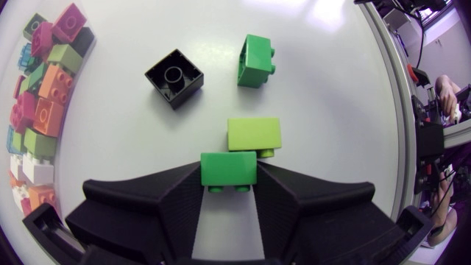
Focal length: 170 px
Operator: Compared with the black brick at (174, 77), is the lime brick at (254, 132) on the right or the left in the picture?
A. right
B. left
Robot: A.
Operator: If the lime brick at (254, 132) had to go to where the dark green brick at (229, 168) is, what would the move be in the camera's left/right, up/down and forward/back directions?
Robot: Left 14mm, then down 19mm, then back 6mm.
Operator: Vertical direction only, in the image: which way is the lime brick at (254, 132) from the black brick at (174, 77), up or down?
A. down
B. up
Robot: A.
